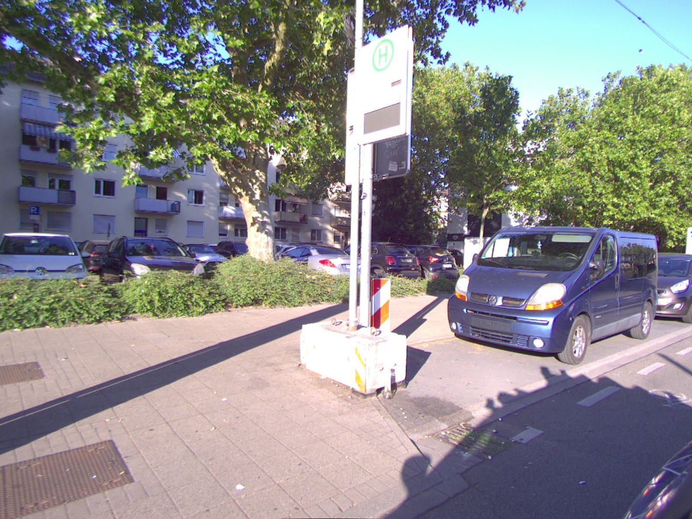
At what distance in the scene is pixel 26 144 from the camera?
3014 cm

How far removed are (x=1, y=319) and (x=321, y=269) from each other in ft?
22.4

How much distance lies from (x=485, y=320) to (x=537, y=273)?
0.98m

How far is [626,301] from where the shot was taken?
7239 mm

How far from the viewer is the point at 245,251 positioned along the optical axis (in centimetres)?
1120

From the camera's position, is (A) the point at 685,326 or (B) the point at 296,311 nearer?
(B) the point at 296,311

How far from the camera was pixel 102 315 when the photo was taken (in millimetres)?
6650

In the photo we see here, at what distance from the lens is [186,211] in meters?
37.9

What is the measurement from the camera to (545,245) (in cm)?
865

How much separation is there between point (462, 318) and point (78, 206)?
3446 centimetres

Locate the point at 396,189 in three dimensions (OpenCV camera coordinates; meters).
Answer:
(4.03, -5.41, 34.51)

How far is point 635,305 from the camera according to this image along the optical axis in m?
7.51

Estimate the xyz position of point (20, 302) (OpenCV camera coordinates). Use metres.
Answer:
(-4.75, 0.61, 6.10)

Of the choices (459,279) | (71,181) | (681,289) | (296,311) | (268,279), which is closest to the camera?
(459,279)

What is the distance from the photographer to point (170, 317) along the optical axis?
726 cm

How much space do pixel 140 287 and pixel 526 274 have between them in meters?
6.31

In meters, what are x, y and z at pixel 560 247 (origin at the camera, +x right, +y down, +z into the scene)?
(4.43, -0.25, 9.06)

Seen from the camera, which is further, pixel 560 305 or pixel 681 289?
pixel 681 289

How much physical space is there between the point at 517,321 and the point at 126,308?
20.3ft

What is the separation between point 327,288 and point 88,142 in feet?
18.8

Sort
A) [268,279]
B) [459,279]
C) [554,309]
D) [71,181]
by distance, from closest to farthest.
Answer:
[554,309] → [459,279] → [268,279] → [71,181]

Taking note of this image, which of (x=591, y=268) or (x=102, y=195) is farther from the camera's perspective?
(x=102, y=195)

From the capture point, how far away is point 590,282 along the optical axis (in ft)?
20.5
